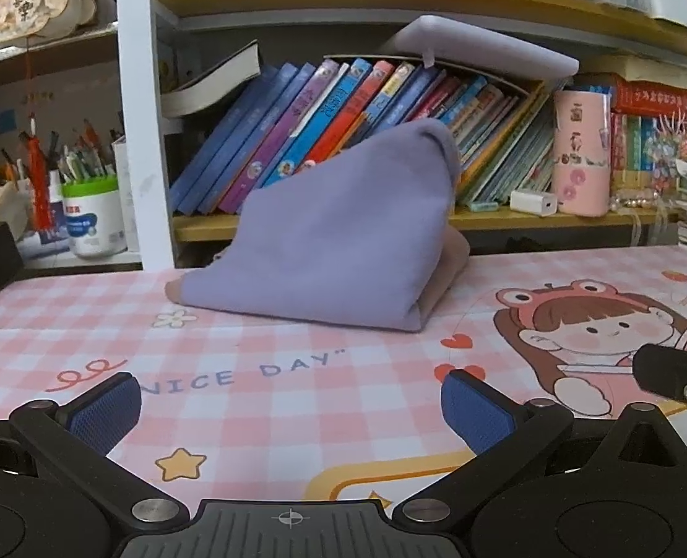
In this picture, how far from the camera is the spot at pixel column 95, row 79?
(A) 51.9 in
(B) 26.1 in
(B)
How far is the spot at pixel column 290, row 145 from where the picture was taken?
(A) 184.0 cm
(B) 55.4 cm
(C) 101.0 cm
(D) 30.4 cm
(B)
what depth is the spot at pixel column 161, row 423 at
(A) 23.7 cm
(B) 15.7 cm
(A)
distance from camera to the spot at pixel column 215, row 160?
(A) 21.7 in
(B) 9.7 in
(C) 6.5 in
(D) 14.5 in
(A)
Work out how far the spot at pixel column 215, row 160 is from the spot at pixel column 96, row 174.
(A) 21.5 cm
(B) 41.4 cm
(A)
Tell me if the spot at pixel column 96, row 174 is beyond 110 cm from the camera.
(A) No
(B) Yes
(A)
